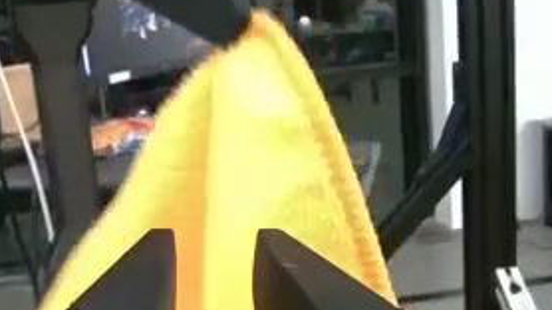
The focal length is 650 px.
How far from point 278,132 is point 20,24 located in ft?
1.352

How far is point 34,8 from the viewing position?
49.0 centimetres

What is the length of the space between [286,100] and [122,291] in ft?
0.255

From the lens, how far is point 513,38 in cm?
56.6

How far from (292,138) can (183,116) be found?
0.027m

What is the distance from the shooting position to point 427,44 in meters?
3.457

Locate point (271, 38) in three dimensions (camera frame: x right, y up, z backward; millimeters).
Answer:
(-2, 27, -151)

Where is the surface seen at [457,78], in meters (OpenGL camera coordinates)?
(0.150, 0.065, -0.582)

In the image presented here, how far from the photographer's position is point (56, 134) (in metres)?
0.513

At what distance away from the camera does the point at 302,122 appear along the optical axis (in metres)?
0.143

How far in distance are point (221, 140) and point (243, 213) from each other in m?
0.018

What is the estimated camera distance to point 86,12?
513 mm

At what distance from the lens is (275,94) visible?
0.145 metres

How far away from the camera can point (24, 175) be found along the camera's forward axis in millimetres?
1015

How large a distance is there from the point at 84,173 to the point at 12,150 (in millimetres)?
649

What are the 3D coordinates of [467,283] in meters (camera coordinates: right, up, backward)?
(0.171, -0.117, -0.629)

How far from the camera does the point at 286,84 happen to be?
14.7cm
